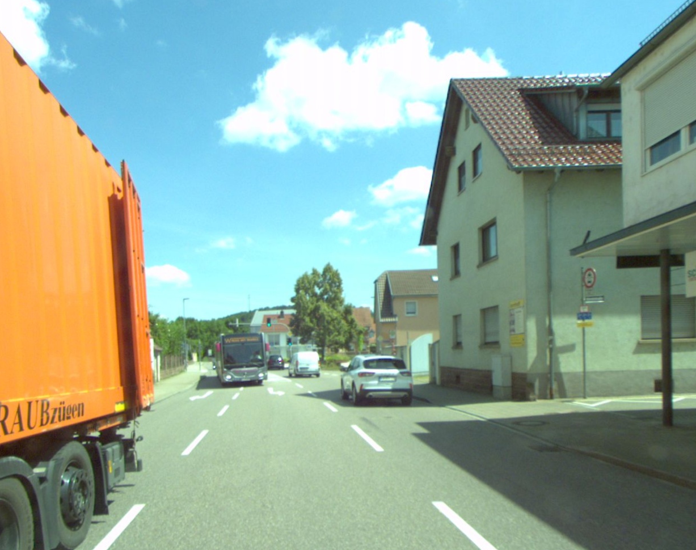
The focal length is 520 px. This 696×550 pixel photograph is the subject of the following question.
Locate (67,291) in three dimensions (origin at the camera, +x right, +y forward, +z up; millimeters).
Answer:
(-2515, 4369, -144)

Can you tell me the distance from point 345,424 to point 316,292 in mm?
44204

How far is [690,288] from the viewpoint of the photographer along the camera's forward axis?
9816 mm

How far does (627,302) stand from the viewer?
16.1 meters

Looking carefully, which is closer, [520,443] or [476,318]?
[520,443]

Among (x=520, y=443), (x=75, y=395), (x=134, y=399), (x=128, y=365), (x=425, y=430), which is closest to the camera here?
(x=75, y=395)

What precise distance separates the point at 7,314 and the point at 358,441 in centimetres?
779

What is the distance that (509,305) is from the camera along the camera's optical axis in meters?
16.9

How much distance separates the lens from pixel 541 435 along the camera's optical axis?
419 inches

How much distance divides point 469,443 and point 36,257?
8.29 metres

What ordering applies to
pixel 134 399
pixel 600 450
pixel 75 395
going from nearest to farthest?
pixel 75 395
pixel 134 399
pixel 600 450

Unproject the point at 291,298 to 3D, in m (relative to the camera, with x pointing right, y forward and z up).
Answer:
(-6.58, 56.51, -2.87)

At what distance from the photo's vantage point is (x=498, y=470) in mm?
7758

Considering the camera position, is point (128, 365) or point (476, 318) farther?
point (476, 318)

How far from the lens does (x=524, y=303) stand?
52.3 feet

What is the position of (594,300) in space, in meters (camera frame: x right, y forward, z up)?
(6.85, 15.71, -0.89)

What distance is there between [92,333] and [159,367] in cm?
3183

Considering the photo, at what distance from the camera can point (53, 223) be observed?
422 cm

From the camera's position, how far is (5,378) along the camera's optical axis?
10.3 feet

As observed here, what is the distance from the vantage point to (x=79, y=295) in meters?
4.61

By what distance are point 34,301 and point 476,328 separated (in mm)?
17549

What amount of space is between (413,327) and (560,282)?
110 ft

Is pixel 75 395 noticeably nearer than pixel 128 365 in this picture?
Yes
